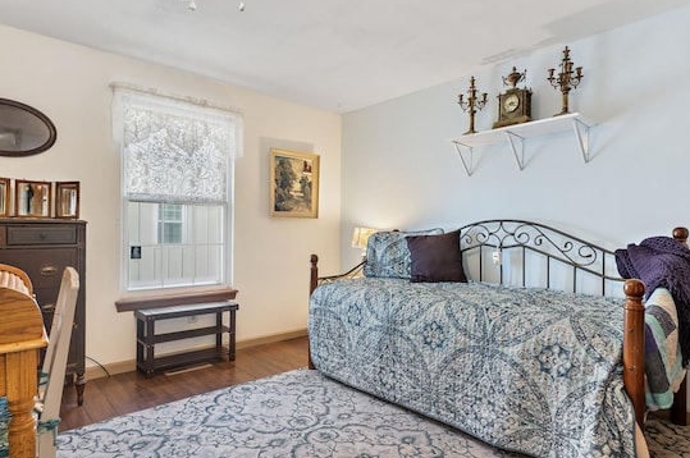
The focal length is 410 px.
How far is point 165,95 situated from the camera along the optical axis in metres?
3.34

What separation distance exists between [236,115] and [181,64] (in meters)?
0.64

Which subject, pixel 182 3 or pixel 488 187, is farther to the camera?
pixel 488 187

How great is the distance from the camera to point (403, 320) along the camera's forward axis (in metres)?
2.45

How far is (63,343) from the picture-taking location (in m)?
1.20

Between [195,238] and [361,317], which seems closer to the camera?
[361,317]

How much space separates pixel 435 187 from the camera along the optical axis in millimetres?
3723

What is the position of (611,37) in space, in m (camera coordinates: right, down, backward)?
(1.73, -1.24, -2.70)

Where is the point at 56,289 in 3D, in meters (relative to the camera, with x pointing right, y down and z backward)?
(-1.81, 0.38, -2.53)

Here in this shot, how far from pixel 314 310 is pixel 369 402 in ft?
2.59

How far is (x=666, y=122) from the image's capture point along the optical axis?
2.49 meters

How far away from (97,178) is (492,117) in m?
3.11

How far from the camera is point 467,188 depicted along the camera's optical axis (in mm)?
3490

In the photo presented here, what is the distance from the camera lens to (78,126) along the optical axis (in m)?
2.99

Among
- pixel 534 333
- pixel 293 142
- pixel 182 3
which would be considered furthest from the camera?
pixel 293 142

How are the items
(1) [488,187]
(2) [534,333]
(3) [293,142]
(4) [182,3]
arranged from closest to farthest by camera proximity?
1. (2) [534,333]
2. (4) [182,3]
3. (1) [488,187]
4. (3) [293,142]

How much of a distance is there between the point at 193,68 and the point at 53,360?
2.73 metres

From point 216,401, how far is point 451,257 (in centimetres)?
193

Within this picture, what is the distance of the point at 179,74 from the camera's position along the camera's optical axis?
11.4 feet

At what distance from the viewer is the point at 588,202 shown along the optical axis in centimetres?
280

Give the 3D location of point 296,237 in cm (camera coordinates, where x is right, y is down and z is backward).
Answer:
(-52, 9, -431)

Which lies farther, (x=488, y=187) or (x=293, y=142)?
(x=293, y=142)

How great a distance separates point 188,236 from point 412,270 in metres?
1.99
